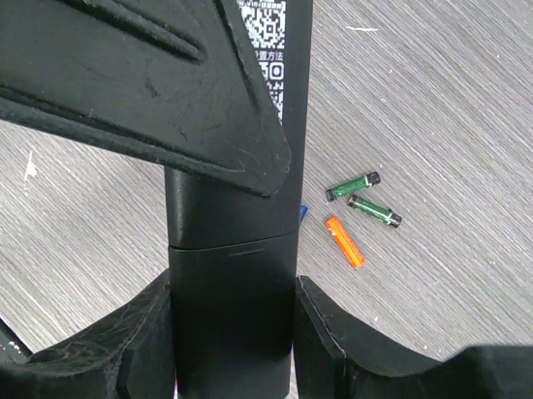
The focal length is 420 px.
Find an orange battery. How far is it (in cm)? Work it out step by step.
Position in the image: (344, 241)
Opposite edges: (329, 218), (360, 265)
Size in pixels = sqrt((360 - 329)^2 + (265 - 218)^2) = 56 px
True size ≈ 4.4 cm
Depth = focal length * true size / size in pixels = 420 * 4.4 / 56 = 33.0 cm
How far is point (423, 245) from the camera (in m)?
0.333
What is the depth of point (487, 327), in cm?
33.0
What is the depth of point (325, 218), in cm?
33.5
